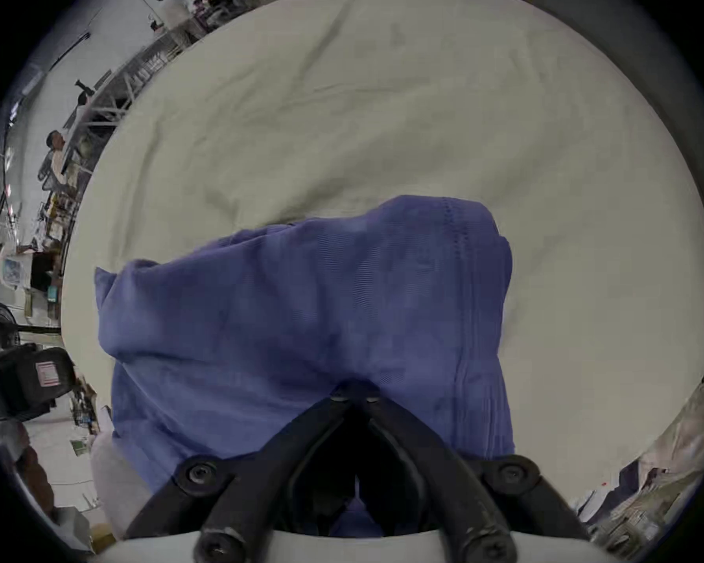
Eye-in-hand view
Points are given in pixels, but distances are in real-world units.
The spot at (211,197) and the spot at (211,161) sit about 0.043 m from each other.
The camera sees the spot at (211,161) at a depth of 0.153 m.
The spot at (211,197) sits 0.144 m from the camera.
The spot at (324,103) appears at a camera distance of 0.137 m.
In terms of distance to the camera, between the spot at (382,169) and the spot at (222,174) the larger belongs to the spot at (222,174).
From where the picture was taken, the spot at (301,211) is about 0.132 m away.
From the spot at (216,210) to the spot at (382,169) it is 0.119 m.
The spot at (216,210) lies at roughly 0.140 m from the camera.
